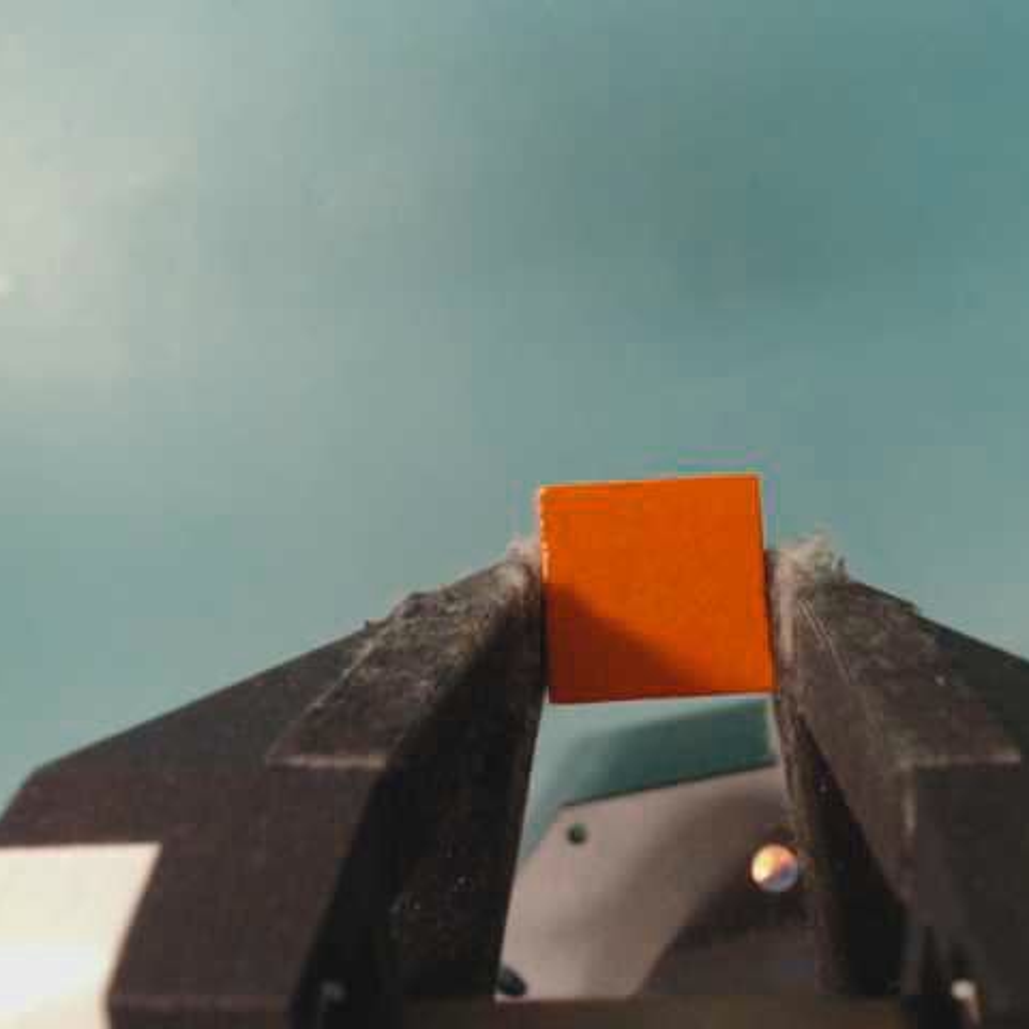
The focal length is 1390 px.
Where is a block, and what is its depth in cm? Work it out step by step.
Position in the image: (657, 594)
Edges: (546, 595), (764, 583)
Apparent size = √((764 − 546)² + (595 − 583)²) = 218 px
True size ≈ 2.4 cm
Distance from the camera = focal length × true size / apparent size = 1390 × 2.4 / 218 = 15.3 cm
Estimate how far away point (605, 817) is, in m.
0.342
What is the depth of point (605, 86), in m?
0.362
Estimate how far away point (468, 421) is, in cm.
36.0
